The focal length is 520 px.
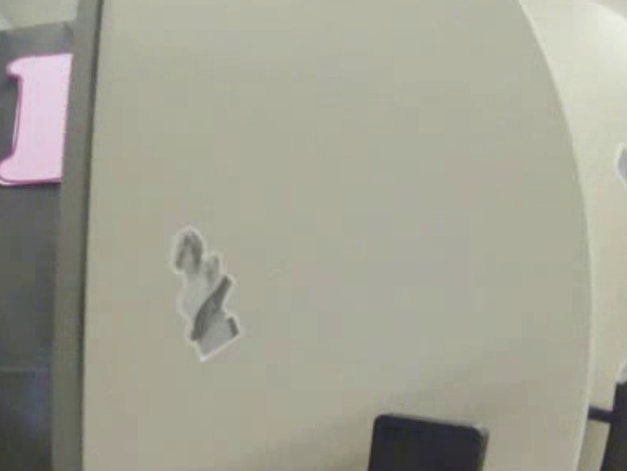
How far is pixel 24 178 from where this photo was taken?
86.0cm

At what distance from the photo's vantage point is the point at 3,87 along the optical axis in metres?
0.91

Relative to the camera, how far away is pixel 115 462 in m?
0.25

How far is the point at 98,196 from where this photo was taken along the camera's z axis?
0.30m

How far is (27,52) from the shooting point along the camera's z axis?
94.8cm

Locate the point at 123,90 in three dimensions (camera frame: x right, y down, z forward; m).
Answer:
(-0.114, -0.111, 0.304)

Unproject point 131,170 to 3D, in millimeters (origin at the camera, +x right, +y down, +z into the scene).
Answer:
(-104, -46, 287)

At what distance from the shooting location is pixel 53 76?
0.93 metres

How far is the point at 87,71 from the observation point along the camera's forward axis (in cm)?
31.7

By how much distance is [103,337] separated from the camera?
272 mm

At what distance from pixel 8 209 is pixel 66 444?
0.74 metres

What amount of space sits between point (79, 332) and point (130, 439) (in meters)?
0.08

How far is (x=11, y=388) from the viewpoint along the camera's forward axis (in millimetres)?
744

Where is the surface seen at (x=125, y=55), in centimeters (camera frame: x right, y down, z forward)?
(-11.4, -14.3, 31.1)
